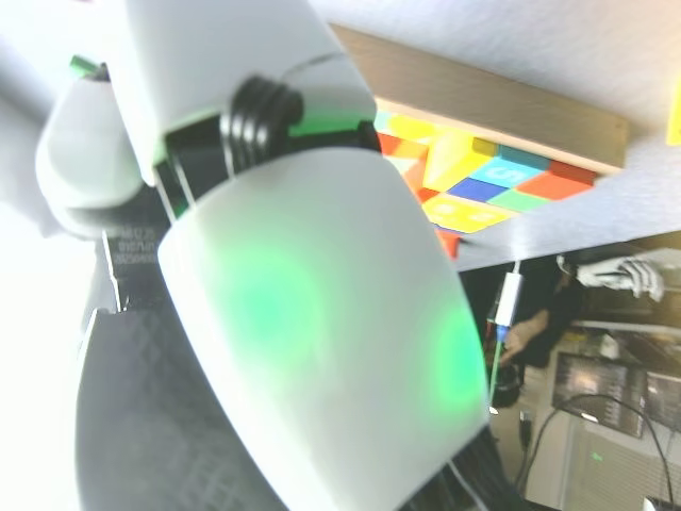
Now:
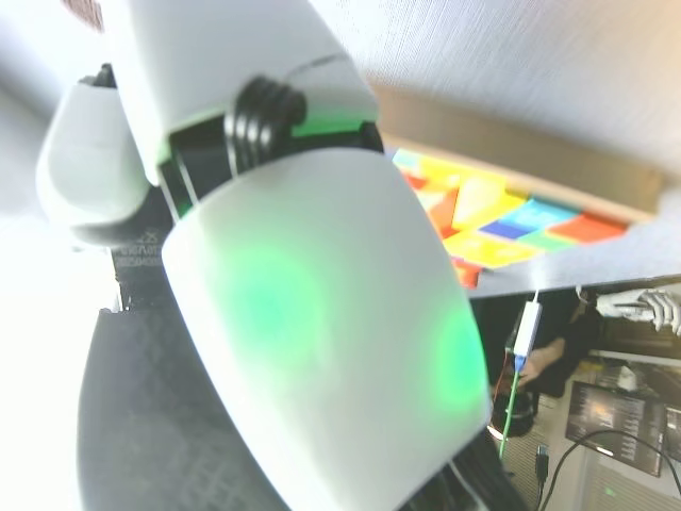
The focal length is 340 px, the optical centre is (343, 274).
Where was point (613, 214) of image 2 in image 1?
[580, 167]
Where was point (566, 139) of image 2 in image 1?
[532, 89]
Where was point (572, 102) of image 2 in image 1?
[535, 47]
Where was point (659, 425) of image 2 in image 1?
[640, 389]
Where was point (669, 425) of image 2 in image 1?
[650, 389]
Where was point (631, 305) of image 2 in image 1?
[611, 273]
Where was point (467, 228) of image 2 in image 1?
[439, 190]
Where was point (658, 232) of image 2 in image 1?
[630, 190]
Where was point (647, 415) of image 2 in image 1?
[629, 381]
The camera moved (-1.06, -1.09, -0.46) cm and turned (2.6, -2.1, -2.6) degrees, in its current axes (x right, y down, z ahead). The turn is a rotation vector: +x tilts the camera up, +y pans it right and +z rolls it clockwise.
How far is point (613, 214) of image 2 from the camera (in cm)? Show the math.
Match in image 1: (580, 167)
Lens distortion: too large to triangulate
Depth by eye ≈ 17.5 cm
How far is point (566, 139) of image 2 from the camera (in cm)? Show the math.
Match in image 1: (532, 89)
Lens distortion: too large to triangulate
Depth by eye ≈ 16.6 cm
